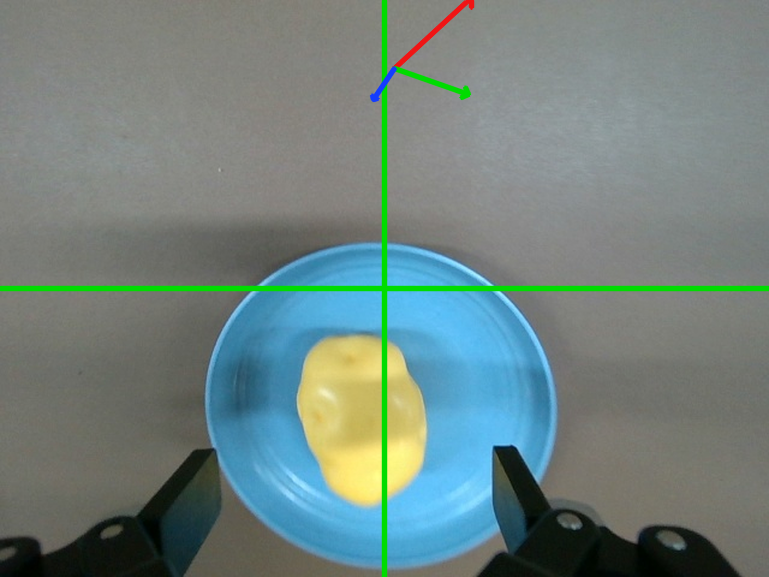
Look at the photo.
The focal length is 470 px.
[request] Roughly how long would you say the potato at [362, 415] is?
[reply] 87mm
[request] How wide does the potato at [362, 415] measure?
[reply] 61mm
